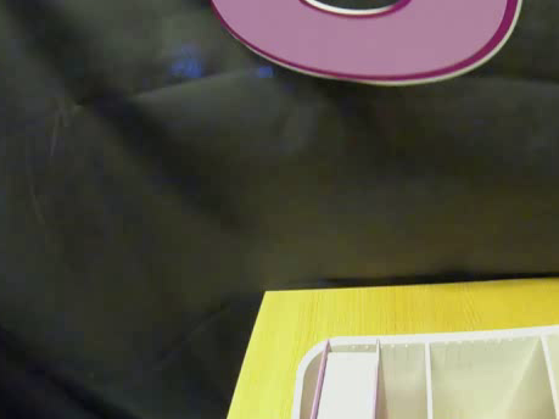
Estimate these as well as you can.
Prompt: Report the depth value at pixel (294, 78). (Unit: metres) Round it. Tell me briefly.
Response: The range from the camera to pixel (294, 78) is 0.31 m.

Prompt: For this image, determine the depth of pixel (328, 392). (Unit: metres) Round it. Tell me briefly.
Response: The distance from the camera to pixel (328, 392) is 0.15 m.

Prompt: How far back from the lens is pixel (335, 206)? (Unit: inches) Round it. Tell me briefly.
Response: Measured from the camera, pixel (335, 206) is 14 in away.

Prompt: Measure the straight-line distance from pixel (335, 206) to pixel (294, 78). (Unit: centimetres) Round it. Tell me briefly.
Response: Measured in 3D, the distance from pixel (335, 206) to pixel (294, 78) is 14 cm.

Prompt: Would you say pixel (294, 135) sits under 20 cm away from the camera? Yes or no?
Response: No.

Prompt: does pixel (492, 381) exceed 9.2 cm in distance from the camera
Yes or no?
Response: Yes.

